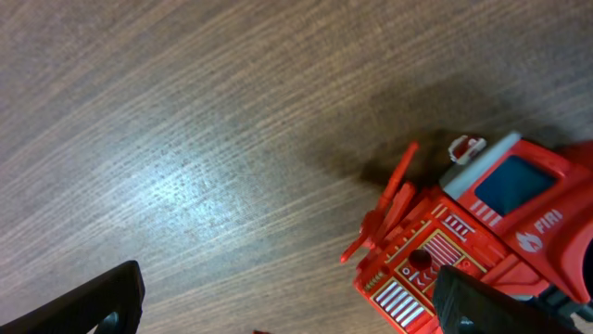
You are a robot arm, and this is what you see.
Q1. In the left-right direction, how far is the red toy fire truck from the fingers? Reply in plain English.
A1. Lining my fingers up with the red toy fire truck takes a sideways move of 74 mm to the right.

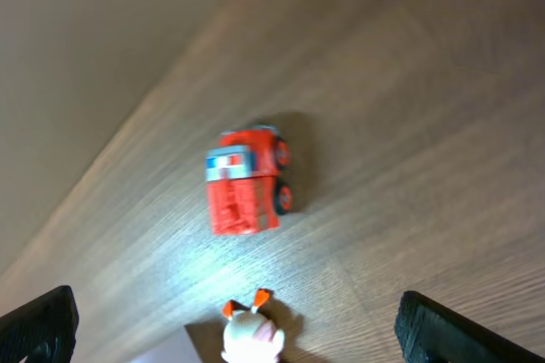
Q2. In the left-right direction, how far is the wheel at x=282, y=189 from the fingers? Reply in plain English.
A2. Lining my fingers up with the wheel at x=282, y=189 takes a sideways move of 36 mm to the right.

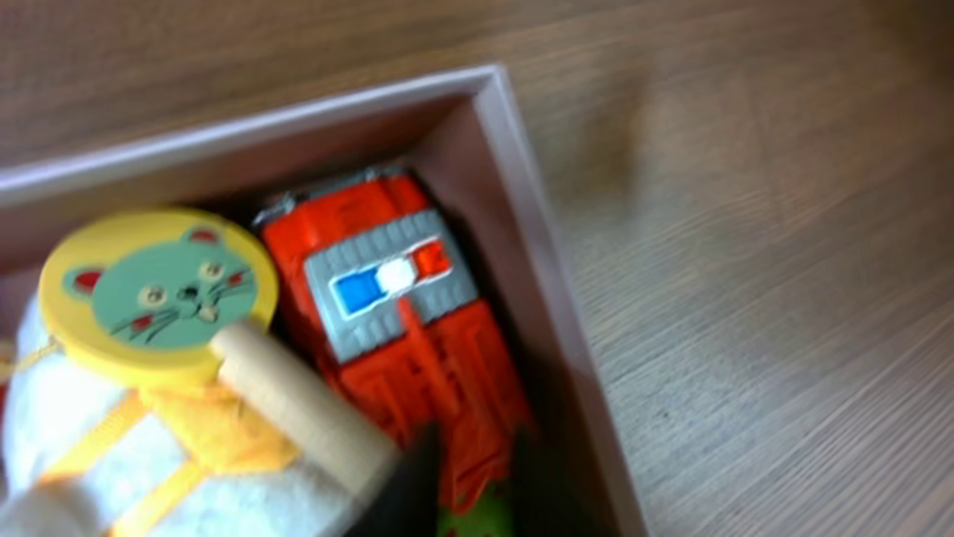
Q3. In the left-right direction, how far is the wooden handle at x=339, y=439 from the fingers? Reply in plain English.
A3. Lining my fingers up with the wooden handle takes a sideways move of 31 mm to the left.

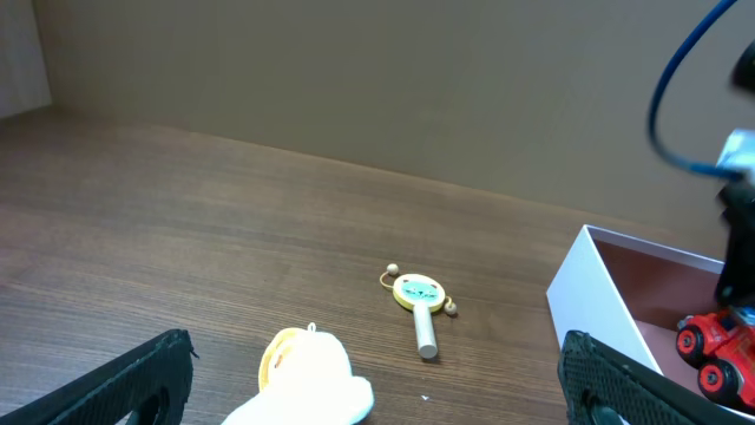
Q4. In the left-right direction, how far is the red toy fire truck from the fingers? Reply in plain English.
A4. Lining my fingers up with the red toy fire truck takes a sideways move of 295 mm to the right.

